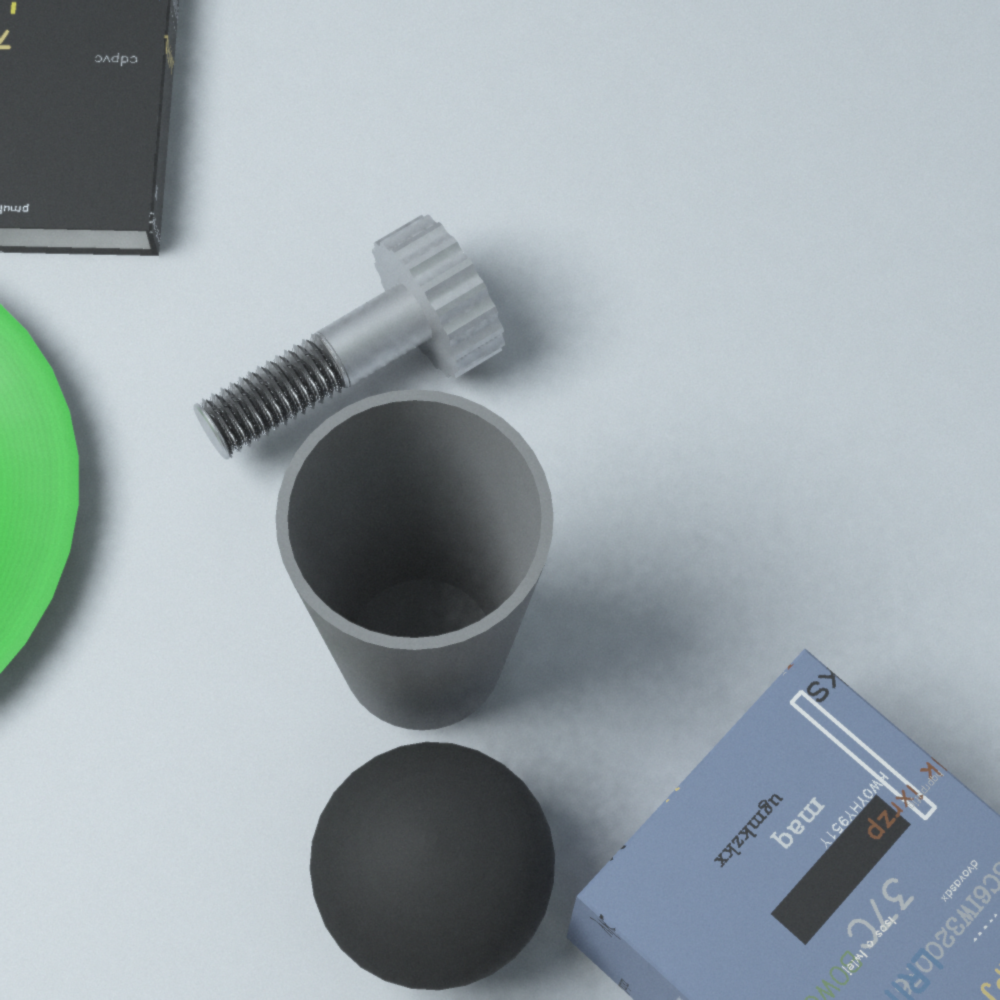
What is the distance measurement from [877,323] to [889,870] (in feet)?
0.650

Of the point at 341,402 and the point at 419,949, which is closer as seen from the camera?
the point at 419,949

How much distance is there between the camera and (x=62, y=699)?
25.59 inches

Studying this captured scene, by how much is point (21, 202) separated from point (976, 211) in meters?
0.305

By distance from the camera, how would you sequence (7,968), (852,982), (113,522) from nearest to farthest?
(852,982)
(7,968)
(113,522)

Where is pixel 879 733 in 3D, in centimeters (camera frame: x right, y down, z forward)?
(10.1, 6.2, 58.6)

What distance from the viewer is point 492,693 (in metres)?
0.653

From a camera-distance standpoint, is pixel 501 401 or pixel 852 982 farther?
pixel 501 401

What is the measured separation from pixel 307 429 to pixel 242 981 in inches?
6.66

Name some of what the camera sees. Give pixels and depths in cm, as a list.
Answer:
- bolt (369,337): 65.7 cm

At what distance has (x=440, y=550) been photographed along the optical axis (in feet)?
2.103

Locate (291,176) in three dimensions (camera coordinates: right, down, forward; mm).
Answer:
(-67, -105, 714)

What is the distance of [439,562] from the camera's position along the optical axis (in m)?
0.649

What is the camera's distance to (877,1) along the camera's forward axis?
2.432 ft

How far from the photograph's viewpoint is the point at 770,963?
1.848 ft

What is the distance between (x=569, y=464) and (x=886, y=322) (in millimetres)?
112

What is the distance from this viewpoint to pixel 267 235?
706 mm

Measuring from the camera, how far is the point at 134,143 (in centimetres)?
69.7
